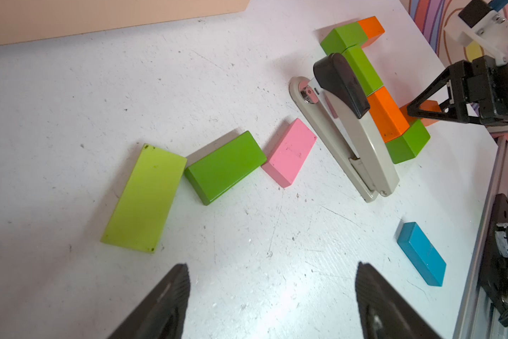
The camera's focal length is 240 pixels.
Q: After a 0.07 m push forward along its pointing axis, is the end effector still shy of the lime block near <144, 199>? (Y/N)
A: N
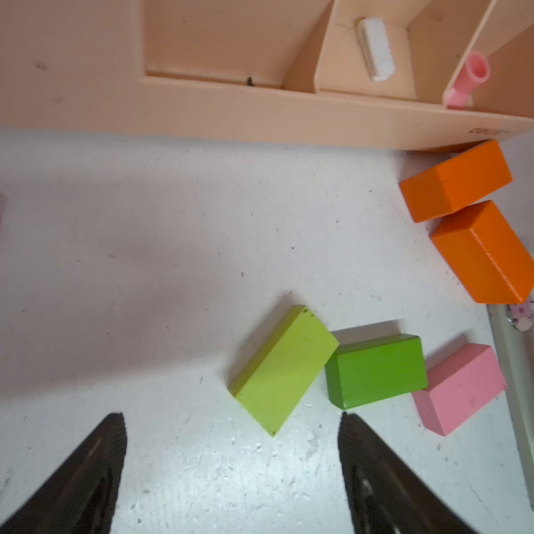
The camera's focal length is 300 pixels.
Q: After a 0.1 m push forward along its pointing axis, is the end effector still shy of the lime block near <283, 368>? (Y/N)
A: N
